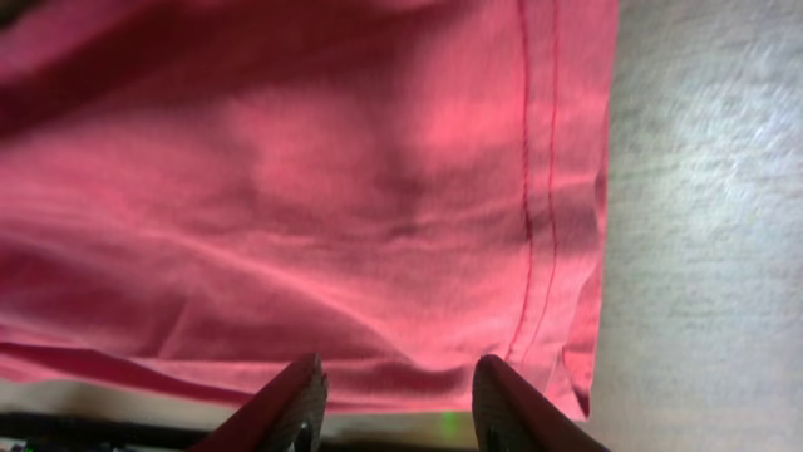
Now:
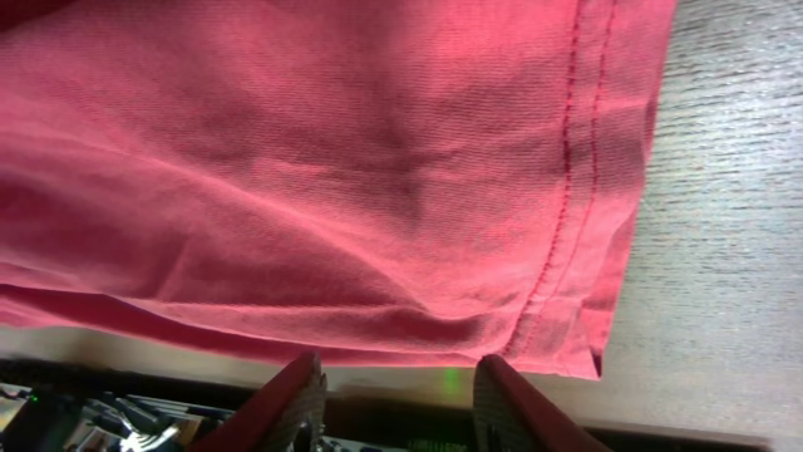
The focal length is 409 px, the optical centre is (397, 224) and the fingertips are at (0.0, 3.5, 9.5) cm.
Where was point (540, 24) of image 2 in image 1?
[494, 121]
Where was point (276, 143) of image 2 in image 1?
[269, 219]
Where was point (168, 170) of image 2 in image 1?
[169, 239]
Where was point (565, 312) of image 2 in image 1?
[545, 358]
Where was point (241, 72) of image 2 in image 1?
[236, 161]
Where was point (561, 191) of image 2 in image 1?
[526, 256]
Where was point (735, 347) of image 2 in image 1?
[715, 384]
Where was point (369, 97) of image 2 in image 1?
[350, 180]
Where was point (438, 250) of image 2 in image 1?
[420, 309]
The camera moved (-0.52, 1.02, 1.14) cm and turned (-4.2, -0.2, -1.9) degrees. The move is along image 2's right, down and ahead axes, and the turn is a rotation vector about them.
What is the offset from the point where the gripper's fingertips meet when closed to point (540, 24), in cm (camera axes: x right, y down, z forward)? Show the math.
Same point in image 1: (494, 121)
Lens distortion: small
Without the rotation = (494, 121) rotated by (4.2, 0.2, 1.9) degrees = (502, 92)
Parallax in y = 92 - 24 = 68 px
Pixels from centre = 92 - 224 = -132 px
Depth = (focal length · move down - pixels from centre · move ahead) / parallax = (409 · 1.02 - (-132) · 1.14) / 68 = (417.18 - (-150.48)) / 68 = 567.66 / 68 = 8.3 cm
Right of the camera = (x - centre x) · depth / focal length = (540 - 397) · 8.3 / 409 = 2.9 cm
Down from the camera = (y - centre y) · depth / focal length = (24 - 224) · 8.3 / 409 = -4.1 cm
From the fingertips = (right, down, depth) - fingertips = (2.9, -4.1, 8.3) - (0.0, 3.5, 9.5) = (2.9, -7.6, -1.2) cm
Would closing now pinch that exact spot? no
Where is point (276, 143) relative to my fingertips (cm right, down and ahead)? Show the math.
Same point in image 1: (269, 219)
Lens distortion: small
Without the rotation = (269, 219) rotated by (4.2, 0.2, 1.9) degrees = (271, 185)
Parallax in y = 185 - 143 = 42 px
Pixels from centre = 185 - 224 = -39 px
Depth = (focal length · move down - pixels from centre · move ahead) / parallax = (409 · 1.02 - (-39) · 1.14) / 42 = (417.18 - (-44.46)) / 42 = 461.64 / 42 = 11.0 cm
Right of the camera = (x - centre x) · depth / focal length = (276 - 397) · 11.0 / 409 = -3.3 cm
Down from the camera = (y - centre y) · depth / focal length = (143 - 224) · 11.0 / 409 = -2.2 cm
From the fingertips = (right, down, depth) - fingertips = (-3.3, -2.2, 11.0) - (0.0, 3.5, 9.5) = (-3.3, -5.7, 1.5) cm
Would closing now pinch that exact spot? no
